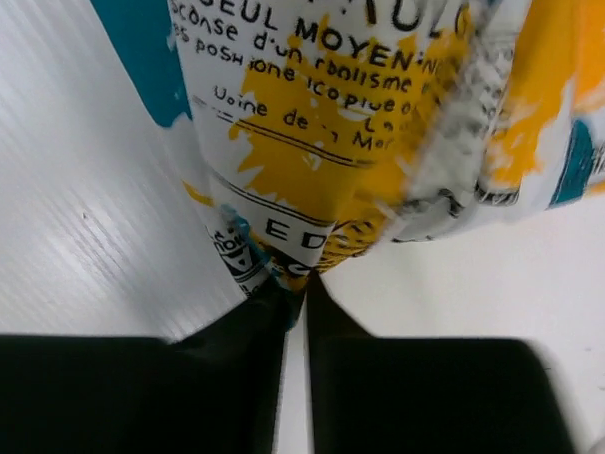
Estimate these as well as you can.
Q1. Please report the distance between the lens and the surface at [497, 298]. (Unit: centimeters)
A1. ~22.0 cm

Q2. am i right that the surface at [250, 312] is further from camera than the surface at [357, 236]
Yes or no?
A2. no

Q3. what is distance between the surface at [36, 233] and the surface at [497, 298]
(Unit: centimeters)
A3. ~22.2 cm

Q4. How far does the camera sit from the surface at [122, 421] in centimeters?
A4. ~3.0 cm

